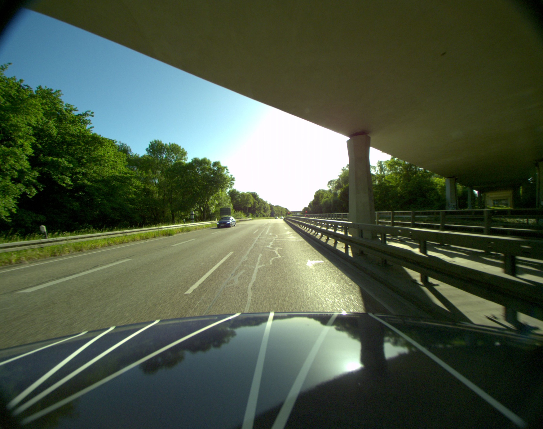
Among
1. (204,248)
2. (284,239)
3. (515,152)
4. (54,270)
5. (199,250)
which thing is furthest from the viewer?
(515,152)

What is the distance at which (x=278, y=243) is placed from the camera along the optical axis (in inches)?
429

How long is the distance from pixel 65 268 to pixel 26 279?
47.0 inches

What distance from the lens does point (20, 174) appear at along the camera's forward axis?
555 inches

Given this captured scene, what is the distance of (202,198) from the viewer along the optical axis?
31078mm

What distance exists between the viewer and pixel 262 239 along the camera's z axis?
41.3 ft

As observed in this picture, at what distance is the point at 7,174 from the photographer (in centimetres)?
1372

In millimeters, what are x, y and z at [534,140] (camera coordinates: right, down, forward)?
(16160, -4676, 11757)

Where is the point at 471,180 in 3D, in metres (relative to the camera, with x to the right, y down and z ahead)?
(34.09, -6.16, 32.70)

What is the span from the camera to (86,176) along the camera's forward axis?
21.3 meters

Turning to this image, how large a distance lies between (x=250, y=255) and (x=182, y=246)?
15.8ft

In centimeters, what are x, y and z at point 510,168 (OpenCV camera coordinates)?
(2791, -562, 2238)

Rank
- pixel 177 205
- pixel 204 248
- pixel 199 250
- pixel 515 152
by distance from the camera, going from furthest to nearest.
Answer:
pixel 177 205
pixel 515 152
pixel 204 248
pixel 199 250

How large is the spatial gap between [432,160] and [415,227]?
461 inches

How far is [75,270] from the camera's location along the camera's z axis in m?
6.28

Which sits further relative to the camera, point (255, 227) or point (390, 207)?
point (390, 207)

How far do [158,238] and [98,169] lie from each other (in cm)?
1158

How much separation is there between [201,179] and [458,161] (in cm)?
3684

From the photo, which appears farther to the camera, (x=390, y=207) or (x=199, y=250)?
(x=390, y=207)

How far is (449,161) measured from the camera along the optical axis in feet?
53.8

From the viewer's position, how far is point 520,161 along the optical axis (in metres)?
18.2

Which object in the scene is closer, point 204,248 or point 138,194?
point 204,248

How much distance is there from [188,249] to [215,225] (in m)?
19.3
